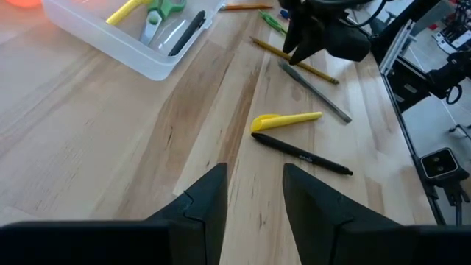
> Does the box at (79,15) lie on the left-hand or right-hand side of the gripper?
left
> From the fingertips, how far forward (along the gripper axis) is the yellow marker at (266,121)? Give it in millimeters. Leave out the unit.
169
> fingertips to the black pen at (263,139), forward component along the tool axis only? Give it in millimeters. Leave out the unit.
152
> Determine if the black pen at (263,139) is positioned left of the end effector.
nope
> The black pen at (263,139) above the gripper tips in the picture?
yep
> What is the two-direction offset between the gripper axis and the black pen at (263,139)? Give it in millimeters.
19 right / 40 down
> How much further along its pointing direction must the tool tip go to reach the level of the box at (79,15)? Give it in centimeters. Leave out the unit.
12.9
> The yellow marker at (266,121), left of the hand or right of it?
right
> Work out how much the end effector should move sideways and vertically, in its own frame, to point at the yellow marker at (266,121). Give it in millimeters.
23 right / 25 down
